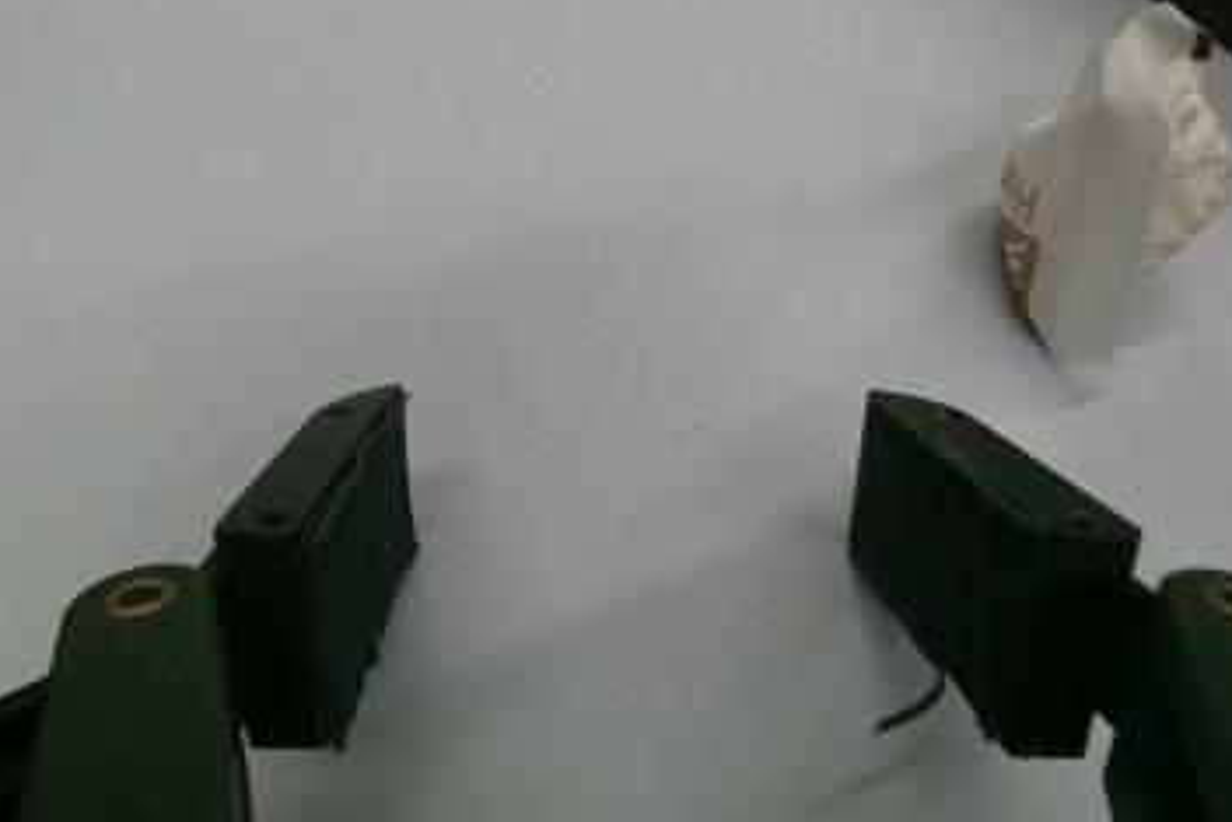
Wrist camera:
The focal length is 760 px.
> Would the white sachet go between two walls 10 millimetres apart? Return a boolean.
False
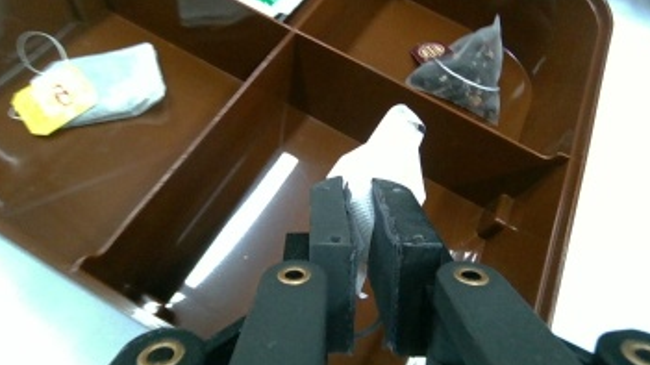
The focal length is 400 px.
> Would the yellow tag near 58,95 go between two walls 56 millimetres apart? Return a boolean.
True
